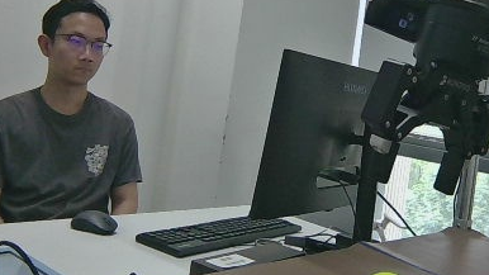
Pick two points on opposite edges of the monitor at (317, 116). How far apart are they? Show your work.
Real span ≈ 31.1 cm
Edges: (302, 214), (326, 60)
Apparent span = √((326 - 302)² + (214 - 60)²) = 156 px
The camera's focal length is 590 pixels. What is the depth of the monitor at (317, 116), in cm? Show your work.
Distance = focal length · real span / apparent span = 590 · 31.1 / 156 = 117.6 cm
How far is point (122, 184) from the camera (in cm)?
180.8
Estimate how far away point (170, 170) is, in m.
2.531
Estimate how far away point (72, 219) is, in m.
1.302
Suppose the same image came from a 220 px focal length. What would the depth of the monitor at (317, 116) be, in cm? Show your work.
Distance = focal length · real span / apparent span = 220 · 31.1 / 156 = 43.9 cm
